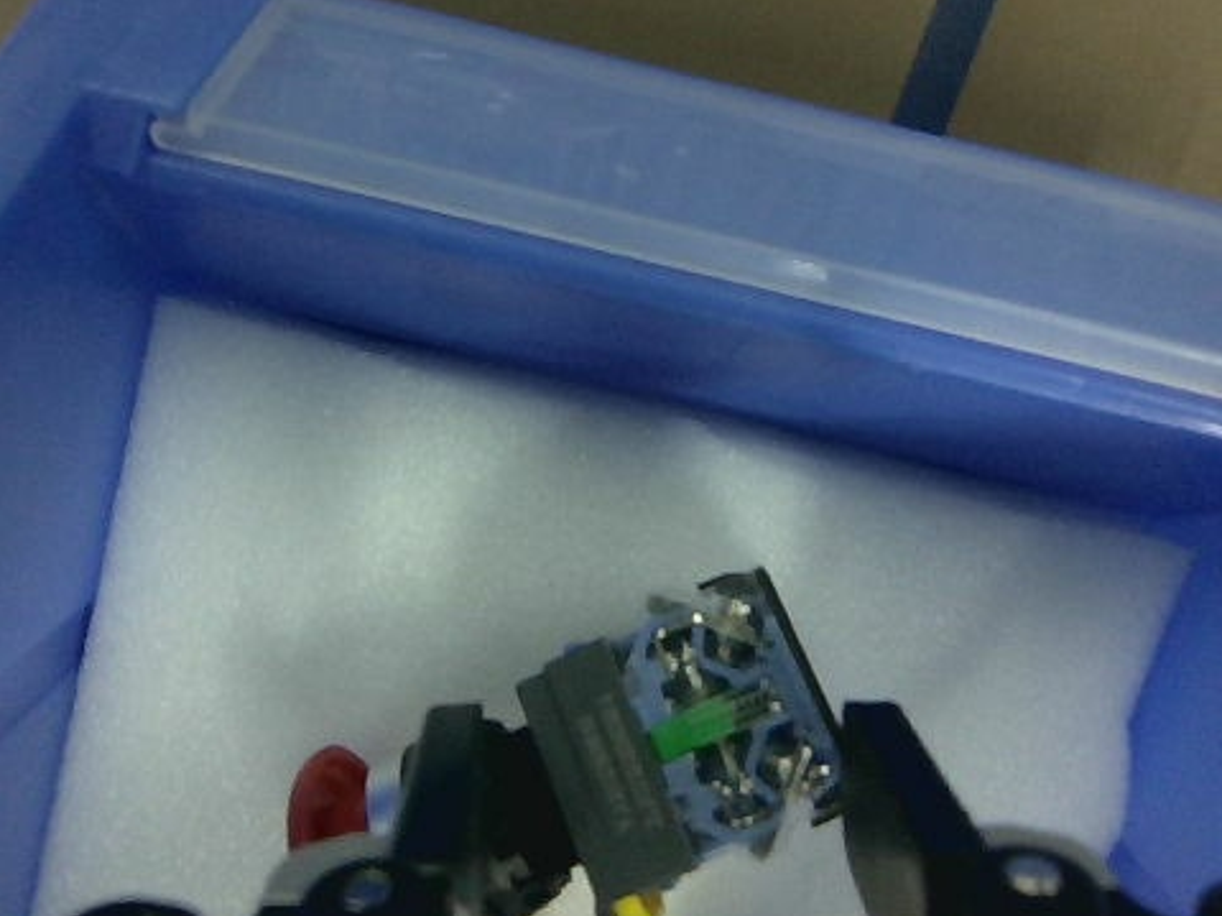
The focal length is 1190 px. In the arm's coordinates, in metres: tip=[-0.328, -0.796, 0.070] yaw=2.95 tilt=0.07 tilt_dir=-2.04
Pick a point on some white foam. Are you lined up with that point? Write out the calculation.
White foam: at (360, 534)
Going straight down, the gripper lands at: (661, 769)
Error right in the picture ≈ -0.045 m
Error up in the picture ≈ 0.026 m
Picture right, in the arm's axes = (cos(yaw), sin(yaw)) = (cos(2.95), sin(2.95)) = (-0.982, 0.190)
Picture up, in the arm's axes = (-sin(yaw), cos(yaw)) = (-0.190, -0.982)
Move = error right · picture right + error up · picture up = -0.045 · (-0.982, 0.190) + 0.026 · (-0.190, -0.982) = (0.039, -0.034) m
New position = tip + move = (-0.328, -0.796) + (0.039, -0.034) = (-0.289, -0.830) m
Length of the move = √(0.039² + (-0.034)²) = 0.052 m
Lined up (within 0.02 m)? 0.052 ≥ 0.02, so no
